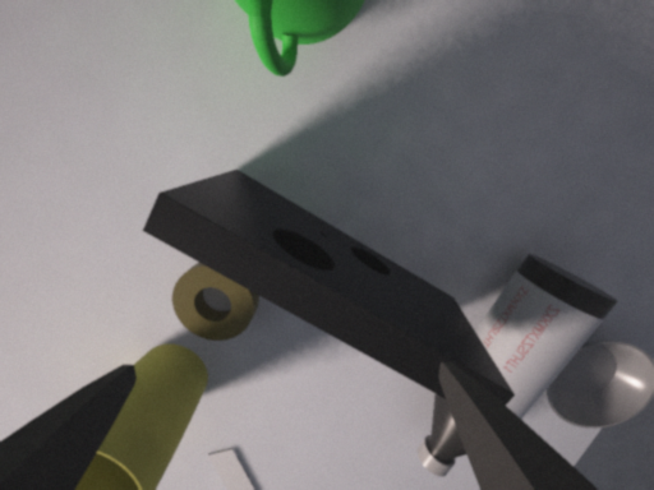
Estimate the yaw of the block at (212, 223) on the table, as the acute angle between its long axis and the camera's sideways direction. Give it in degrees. 31
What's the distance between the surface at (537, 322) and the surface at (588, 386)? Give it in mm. 131
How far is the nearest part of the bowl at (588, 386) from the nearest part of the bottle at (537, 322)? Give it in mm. 8
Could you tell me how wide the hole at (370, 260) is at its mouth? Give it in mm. 35
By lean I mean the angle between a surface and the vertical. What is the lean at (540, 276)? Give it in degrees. 26
